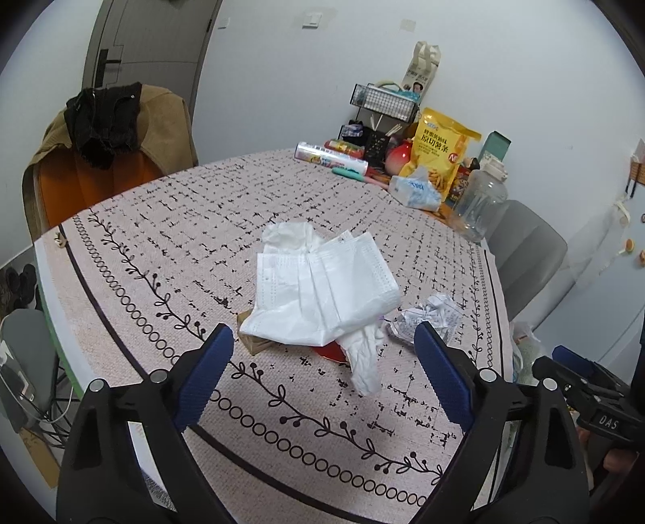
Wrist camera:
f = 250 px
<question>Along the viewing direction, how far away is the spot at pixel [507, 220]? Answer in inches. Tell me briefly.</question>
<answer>31.6 inches from the camera.</answer>
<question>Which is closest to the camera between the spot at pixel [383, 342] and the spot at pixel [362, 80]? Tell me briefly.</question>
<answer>the spot at pixel [383, 342]</answer>
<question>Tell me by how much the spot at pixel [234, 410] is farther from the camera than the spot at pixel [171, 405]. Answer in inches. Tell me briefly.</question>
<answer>The gap is 3.8 inches.</answer>
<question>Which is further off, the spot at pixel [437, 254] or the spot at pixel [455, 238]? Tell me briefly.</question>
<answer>The spot at pixel [455, 238] is the farther one.</answer>
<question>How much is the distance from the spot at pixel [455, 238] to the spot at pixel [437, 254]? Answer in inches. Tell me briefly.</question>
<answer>Roughly 6.3 inches in a straight line.</answer>
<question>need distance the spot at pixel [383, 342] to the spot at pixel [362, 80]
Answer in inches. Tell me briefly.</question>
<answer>About 44.6 inches.</answer>
